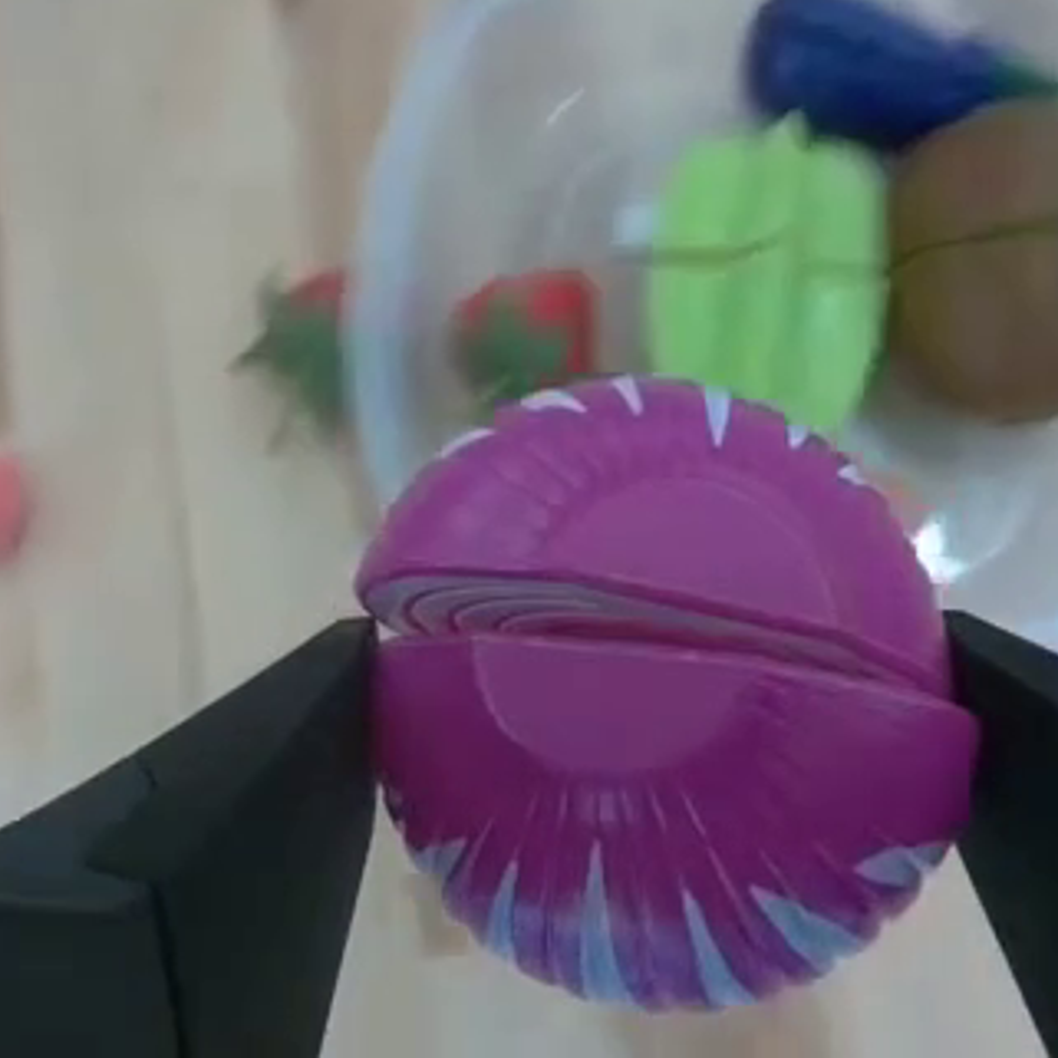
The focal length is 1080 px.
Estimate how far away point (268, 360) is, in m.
0.276
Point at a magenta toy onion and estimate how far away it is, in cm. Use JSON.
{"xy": [654, 690], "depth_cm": 8.4}
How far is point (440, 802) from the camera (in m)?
0.090
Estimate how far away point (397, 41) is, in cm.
29.3
